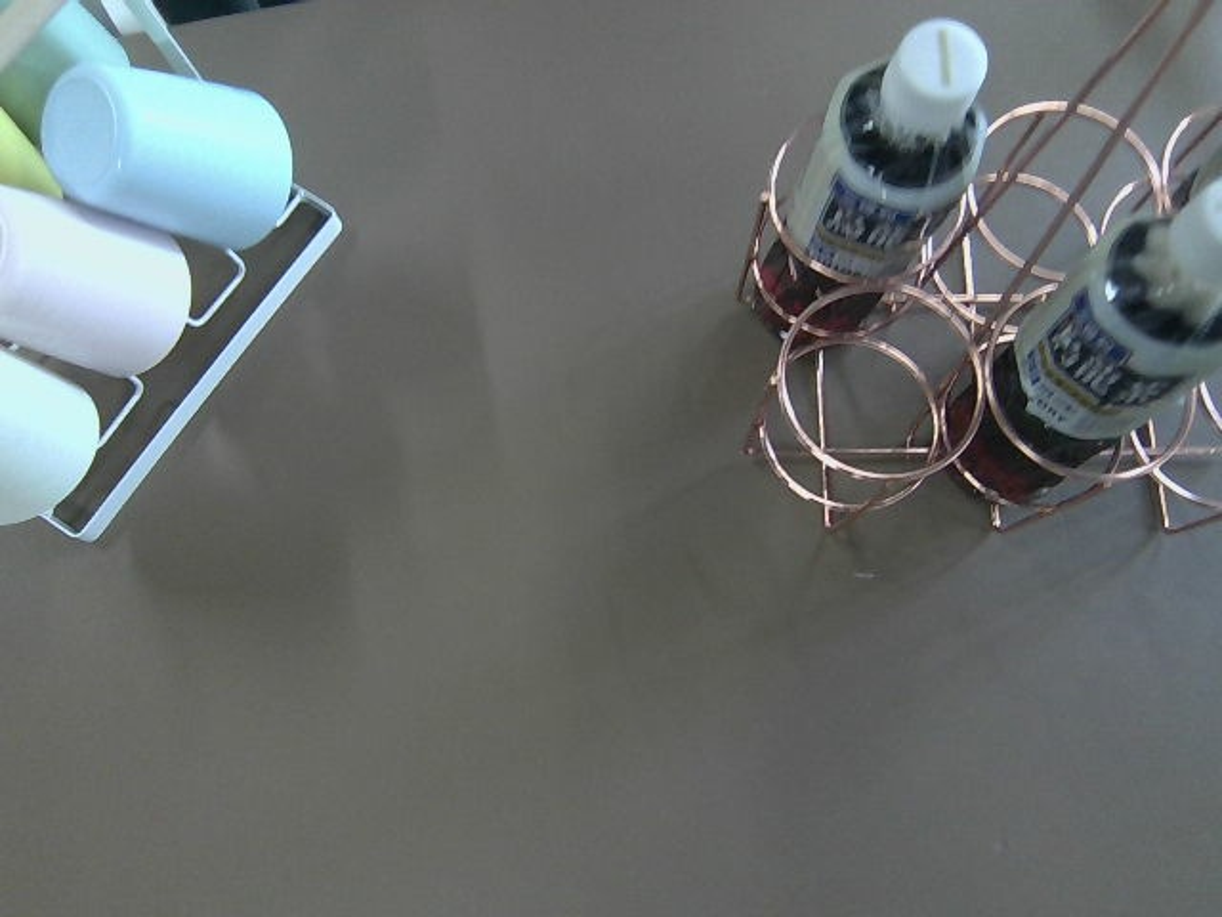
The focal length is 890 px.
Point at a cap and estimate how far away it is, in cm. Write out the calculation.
Position in the image: (936, 71)
Endpoints: (891, 55), (975, 97)
Apparent size = √((975 - 891)² + (97 - 55)²) = 94 px
True size ≈ 3.5 cm
Depth = focal length × true size / apparent size = 890 × 3.5 / 94 = 33.1 cm
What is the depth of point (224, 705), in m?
0.45
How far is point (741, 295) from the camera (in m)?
0.53
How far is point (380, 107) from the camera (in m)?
0.60
